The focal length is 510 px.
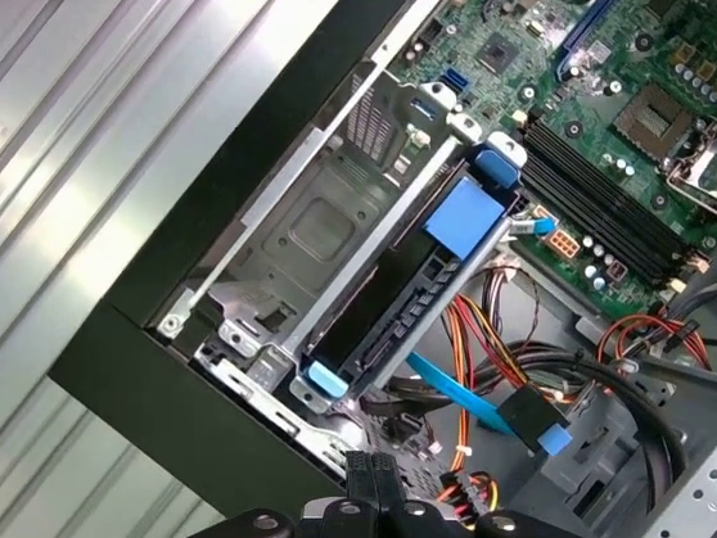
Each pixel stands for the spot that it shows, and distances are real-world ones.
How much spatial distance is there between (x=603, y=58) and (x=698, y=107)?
0.236 ft

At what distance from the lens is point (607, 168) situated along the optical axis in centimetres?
34.8

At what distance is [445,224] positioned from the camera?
7.88 inches

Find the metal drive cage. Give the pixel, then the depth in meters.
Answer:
[312,226], 0.353 meters

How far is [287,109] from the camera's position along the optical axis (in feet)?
0.595

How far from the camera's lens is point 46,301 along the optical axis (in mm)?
350

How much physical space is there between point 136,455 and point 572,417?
293 mm

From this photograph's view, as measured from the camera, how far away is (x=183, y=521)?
0.354m

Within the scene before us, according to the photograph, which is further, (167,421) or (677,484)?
(677,484)

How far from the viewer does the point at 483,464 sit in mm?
360

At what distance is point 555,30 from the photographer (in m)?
0.346

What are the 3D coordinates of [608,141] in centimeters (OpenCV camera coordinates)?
(16.8, -8.6, 34.8)

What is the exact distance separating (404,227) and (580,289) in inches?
7.80

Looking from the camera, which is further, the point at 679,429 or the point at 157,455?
the point at 679,429

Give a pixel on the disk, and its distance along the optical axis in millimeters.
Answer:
[405,307], 204 millimeters

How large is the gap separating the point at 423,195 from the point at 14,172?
304 millimetres

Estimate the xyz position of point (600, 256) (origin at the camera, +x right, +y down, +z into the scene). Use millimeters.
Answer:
(160, -8, 341)

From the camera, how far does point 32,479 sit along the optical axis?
349 millimetres
